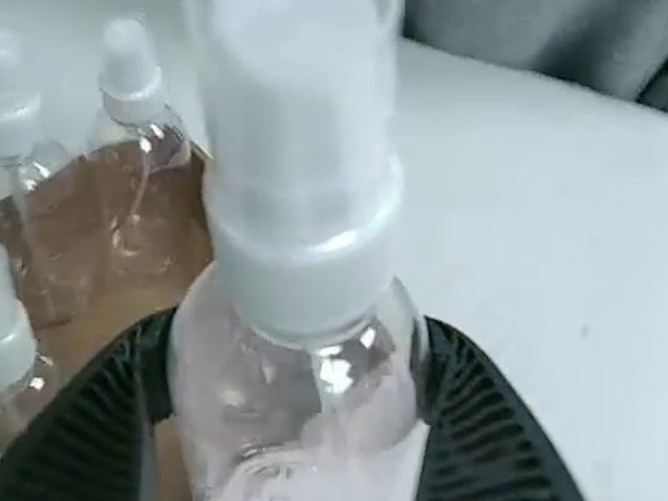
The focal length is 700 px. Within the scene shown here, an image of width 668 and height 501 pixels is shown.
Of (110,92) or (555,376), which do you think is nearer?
(110,92)

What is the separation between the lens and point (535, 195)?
434mm

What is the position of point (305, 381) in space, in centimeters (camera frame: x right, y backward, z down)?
(-0.5, -11.2, 2.1)

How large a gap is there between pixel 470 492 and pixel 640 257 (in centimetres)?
36.8

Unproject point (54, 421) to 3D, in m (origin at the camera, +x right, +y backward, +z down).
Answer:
(-0.040, -0.098, 0.024)

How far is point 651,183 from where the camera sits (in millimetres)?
454

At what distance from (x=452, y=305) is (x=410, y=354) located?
0.26 m

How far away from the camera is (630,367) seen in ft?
1.22

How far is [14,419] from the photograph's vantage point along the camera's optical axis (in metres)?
0.20

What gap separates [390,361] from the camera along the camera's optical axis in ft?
0.38

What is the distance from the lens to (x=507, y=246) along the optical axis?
16.00 inches

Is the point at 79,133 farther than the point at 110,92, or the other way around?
the point at 79,133

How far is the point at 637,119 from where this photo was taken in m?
0.49

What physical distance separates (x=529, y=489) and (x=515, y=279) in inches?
12.44

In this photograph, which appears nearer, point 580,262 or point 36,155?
point 36,155

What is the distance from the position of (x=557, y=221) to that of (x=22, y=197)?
0.989 feet

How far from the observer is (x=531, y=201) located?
431mm

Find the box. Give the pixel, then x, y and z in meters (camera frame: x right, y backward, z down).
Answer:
[87, 215], at (-0.107, -0.299, -0.015)
